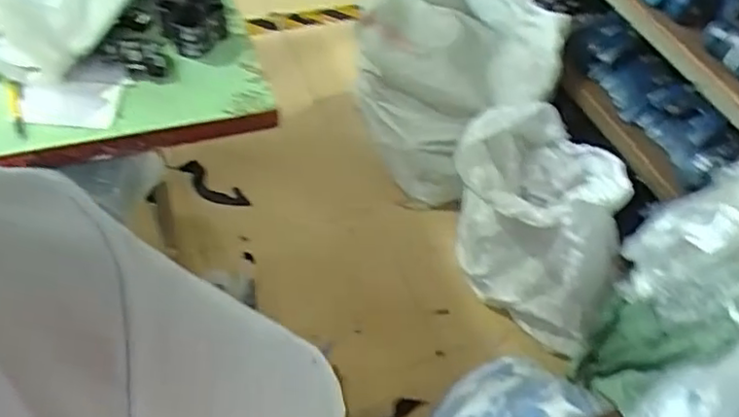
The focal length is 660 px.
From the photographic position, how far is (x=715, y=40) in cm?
136.5

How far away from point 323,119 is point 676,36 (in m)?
0.998

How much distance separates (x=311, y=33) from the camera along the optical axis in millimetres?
2167

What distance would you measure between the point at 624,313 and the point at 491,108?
0.581m

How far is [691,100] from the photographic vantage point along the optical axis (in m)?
1.564

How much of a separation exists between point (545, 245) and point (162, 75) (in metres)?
0.977

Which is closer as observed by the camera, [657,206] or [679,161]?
[657,206]

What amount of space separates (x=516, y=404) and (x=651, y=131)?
32.97 inches

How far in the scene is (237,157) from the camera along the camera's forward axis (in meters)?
1.920

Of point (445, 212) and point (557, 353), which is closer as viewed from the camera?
point (557, 353)

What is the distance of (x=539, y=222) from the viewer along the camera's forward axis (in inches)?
58.04

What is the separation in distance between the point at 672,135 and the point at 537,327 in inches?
22.97

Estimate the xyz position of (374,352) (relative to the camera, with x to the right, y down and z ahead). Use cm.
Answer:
(1.4, 36.8, 168.0)

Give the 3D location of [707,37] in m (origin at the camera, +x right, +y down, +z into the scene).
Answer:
(0.716, -0.363, 1.379)

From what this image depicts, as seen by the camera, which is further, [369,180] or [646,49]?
[369,180]

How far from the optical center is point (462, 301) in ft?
5.814

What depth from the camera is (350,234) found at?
1.854 meters

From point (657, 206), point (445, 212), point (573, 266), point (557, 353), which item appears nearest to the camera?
point (657, 206)

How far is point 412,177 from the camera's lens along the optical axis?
6.387 ft

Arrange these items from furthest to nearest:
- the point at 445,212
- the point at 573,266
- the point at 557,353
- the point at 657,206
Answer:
1. the point at 445,212
2. the point at 557,353
3. the point at 573,266
4. the point at 657,206

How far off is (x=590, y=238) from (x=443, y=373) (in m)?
0.534

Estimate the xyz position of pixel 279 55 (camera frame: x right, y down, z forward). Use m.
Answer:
(-0.290, -0.492, 2.113)

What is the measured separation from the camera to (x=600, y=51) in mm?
1729
